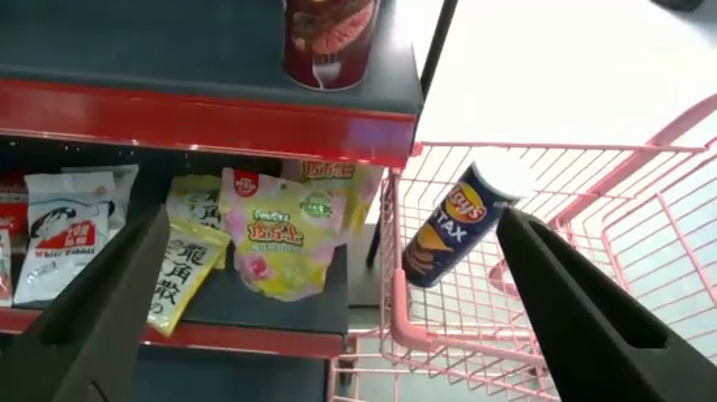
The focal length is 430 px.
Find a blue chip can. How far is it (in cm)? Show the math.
Location: (496, 183)
Endpoints: (443, 200), (481, 238)
Apparent size = √((481 - 443)² + (238 - 200)²) = 54 px
Actual size ≈ 6.0 cm
Depth = focal length · actual size / apparent size = 430 · 6.0 / 54 = 47.8 cm
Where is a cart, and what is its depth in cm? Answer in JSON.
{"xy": [452, 393], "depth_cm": 114.8}
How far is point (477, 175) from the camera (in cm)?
44.5
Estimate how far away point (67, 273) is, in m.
0.656
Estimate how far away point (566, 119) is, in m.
1.960
